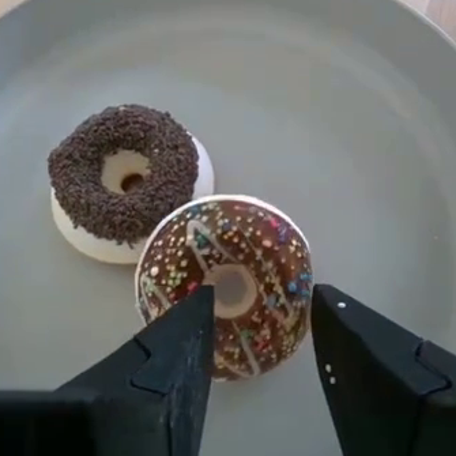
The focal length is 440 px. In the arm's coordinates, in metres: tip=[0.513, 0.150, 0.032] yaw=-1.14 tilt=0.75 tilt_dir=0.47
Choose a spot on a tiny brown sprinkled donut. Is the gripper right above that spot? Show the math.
Tiny brown sprinkled donut: at (225, 287)
Spot straight below the gripper: (266, 309)
Error right in the image ≈ -0.010 m
Error up in the image ≈ 0.006 m
Image right, in the arm's axes = (cos(yaw), sin(yaw)) = (cos(-1.14), sin(-1.14)) = (0.418, -0.909)
Image up, in the arm's axes = (-sin(yaw), cos(yaw)) = (0.909, 0.418)
Move = error right × image right + error up × image up = -0.010 × (0.418, -0.909) + 0.006 × (0.909, 0.418) = (0.001, 0.012) m
New position = tip + move = (0.513, 0.150) + (0.001, 0.012) = (0.514, 0.162) m
Distance to move = √(0.001² + 0.012²) = 0.012 m
Lined up (within 0.02 m)? 0.012 < 0.02, so yes
